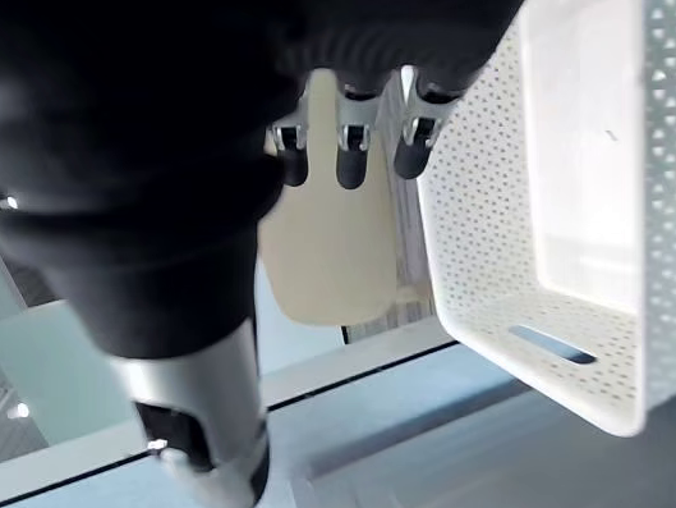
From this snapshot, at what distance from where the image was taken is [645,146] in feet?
0.688

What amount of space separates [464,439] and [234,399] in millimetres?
666

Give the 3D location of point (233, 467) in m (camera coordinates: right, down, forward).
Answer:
(-0.021, 0.043, 0.078)

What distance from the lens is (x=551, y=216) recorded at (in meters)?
0.414

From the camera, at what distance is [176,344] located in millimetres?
62

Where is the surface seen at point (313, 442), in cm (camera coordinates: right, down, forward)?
(-3.9, 30.0, 62.4)

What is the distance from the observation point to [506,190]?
443 millimetres

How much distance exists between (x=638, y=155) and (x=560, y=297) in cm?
26.4

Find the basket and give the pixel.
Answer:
(584,182)

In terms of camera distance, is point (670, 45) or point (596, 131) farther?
point (596, 131)

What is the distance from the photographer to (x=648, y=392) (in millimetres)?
251

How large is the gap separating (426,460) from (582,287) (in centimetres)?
37.6

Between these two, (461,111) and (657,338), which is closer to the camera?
(657,338)

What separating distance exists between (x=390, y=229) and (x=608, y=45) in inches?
12.00

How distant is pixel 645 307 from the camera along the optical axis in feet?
0.771

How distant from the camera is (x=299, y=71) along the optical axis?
6.1 centimetres

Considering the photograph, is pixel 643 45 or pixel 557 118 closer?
pixel 643 45

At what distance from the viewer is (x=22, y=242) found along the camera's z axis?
0.050m
